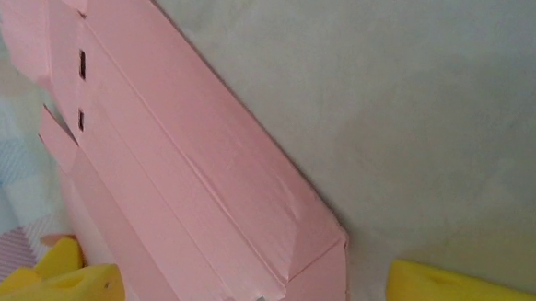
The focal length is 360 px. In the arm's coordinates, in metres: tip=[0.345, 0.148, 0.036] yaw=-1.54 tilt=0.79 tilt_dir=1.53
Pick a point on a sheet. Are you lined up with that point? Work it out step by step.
Sheet: pixel (169, 171)
Spot straight below the gripper: (311, 238)
Error right in the picture: about -0.076 m
Error up in the picture: about -0.004 m
Picture right, in the arm's axes = (cos(yaw), sin(yaw)) = (cos(-1.54), sin(-1.54)) = (0.031, -1.000)
Picture up, in the arm's axes = (-sin(yaw), cos(yaw)) = (1.000, 0.031)
Move = error right * picture right + error up * picture up = -0.076 * (0.031, -1.000) + (-0.004) * (1.000, 0.031) = (-0.006, 0.076) m
New position = tip + move = (0.345, 0.148) + (-0.006, 0.076) = (0.339, 0.224) m
Length of the move = sqrt((-0.006)^2 + 0.076^2) = 0.076 m
Lined up (within 0.02 m)? 0.076 >= 0.02, so no
